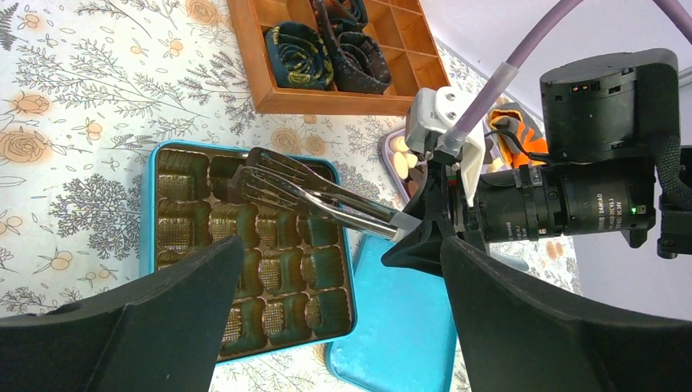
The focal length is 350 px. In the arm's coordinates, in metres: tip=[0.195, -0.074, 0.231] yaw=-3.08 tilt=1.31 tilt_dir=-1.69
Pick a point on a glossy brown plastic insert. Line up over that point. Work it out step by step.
Glossy brown plastic insert: pixel (294, 282)
Where the gripper would land: (209, 296)
Gap right in the image ≈ 0.069 m
Gap up in the image ≈ 0.015 m
Image right, in the arm's axes = (cos(yaw), sin(yaw)) = (cos(-3.08), sin(-3.08)) = (-0.998, -0.062)
Image up, in the arm's axes = (-sin(yaw), cos(yaw)) = (0.062, -0.998)
Move = gap right · image right + gap up · image up = 0.069 · (-0.998, -0.062) + 0.015 · (0.062, -0.998) = (-0.068, -0.019) m
New position = tip + move = (0.195, -0.074) + (-0.068, -0.019) = (0.127, -0.093) m
Distance to move = √((-0.068)² + (-0.019)²) = 0.071 m
Already lined up (within 0.02 m)? 0.071 ≥ 0.02, so no
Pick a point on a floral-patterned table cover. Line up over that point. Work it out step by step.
Floral-patterned table cover: pixel (123, 73)
Where the gripper would land: (209, 296)
Gap right in the image ≈ -0.112 m
Gap up in the image ≈ 0.201 m
Image right, in the arm's axes = (cos(yaw), sin(yaw)) = (cos(-3.08), sin(-3.08)) = (-0.998, -0.062)
Image up, in the arm's axes = (-sin(yaw), cos(yaw)) = (0.062, -0.998)
Move = gap right · image right + gap up · image up = -0.112 · (-0.998, -0.062) + 0.201 · (0.062, -0.998) = (0.124, -0.194) m
New position = tip + move = (0.195, -0.074) + (0.124, -0.194) = (0.319, -0.268) m
Distance to move = √(0.124² + (-0.194)²) = 0.230 m
Already lined up (within 0.02 m)? 0.230 ≥ 0.02, so no
